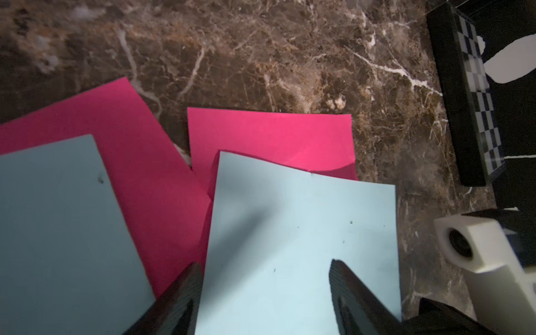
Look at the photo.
To be in line with the light blue paper at [293, 219], the fingertips should slide 2.1 centimetres to the right.
Counting only the direction the gripper points, the light blue paper at [293, 219] is ahead of the jaw tips by 4.0 centimetres.
